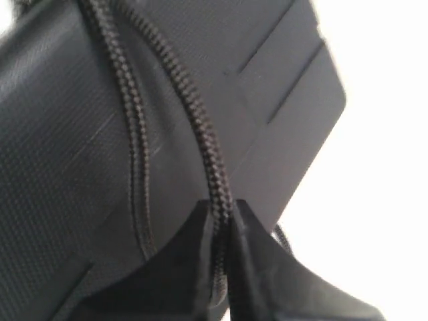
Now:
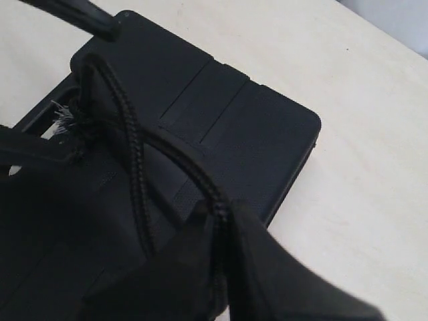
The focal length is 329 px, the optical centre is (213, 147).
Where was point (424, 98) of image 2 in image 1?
out of view
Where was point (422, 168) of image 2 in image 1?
out of view
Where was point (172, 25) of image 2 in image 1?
out of view
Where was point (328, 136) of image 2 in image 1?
[351, 113]
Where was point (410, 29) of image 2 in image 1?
out of view
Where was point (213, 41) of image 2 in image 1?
out of view
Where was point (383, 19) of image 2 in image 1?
out of view
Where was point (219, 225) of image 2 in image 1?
on the gripper
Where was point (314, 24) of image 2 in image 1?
out of view
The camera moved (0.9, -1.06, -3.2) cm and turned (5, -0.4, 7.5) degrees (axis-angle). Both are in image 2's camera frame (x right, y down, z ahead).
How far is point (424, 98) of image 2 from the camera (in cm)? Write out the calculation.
Same point in image 1: out of view, so can't triangulate
Estimated depth ≈ 36.9 cm
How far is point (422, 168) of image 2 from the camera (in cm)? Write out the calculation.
Same point in image 1: out of view, so can't triangulate
Estimated depth ≈ 33.1 cm
